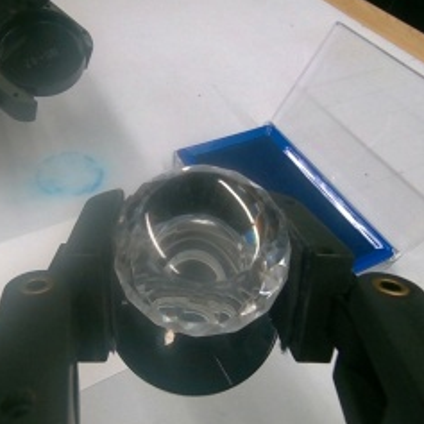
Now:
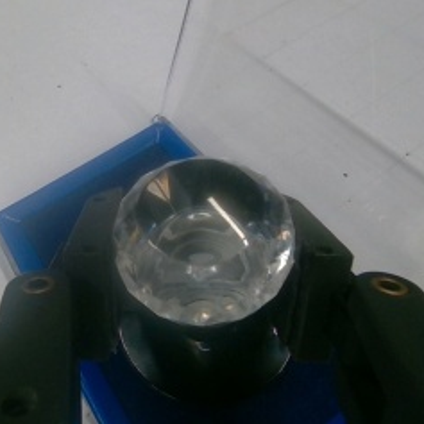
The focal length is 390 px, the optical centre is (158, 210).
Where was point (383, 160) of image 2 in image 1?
[388, 172]
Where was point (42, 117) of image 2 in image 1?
[189, 110]
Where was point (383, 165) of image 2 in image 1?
[388, 174]
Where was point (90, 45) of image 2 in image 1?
[217, 76]
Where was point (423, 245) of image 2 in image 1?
[403, 214]
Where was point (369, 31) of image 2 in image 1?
[389, 105]
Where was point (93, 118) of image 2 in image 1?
[221, 117]
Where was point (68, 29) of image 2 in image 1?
[203, 63]
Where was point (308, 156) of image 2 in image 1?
[347, 162]
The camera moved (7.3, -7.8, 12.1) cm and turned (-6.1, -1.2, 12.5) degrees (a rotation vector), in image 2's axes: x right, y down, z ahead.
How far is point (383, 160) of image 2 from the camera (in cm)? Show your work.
Same point in image 1: (388, 172)
Lens distortion: small
With the camera's turn undone = (388, 172) rotated by (6.1, 1.2, -12.5) degrees = (386, 77)
Shift in y = 77 - 160 = -83 px
Pixels from centre = 77 - 210 = -133 px
Depth = (focal length * move down - pixels from centre * move ahead) / shift = (390 * (-7.8) - (-133) * 12.1) / (-83) = (-3042 - (-1609.3)) / (-83) = -1432.7 / (-83) = 17.3 cm
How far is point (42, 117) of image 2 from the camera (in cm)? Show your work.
Same point in image 1: (189, 110)
Lens distortion: small
With the camera's turn undone = (189, 110) rotated by (6.1, 1.2, -12.5) degrees = (171, 59)
Shift in x = 171 - 42 = 129 px
Pixels from centre = 171 - 158 = 13 px
Depth = (focal length * move right - pixels from centre * move ahead) / shift = (390 * 7.3 - 13 * 12.1) / 129 = (2847 - 157.3) / 129 = 2689.7 / 129 = 20.9 cm
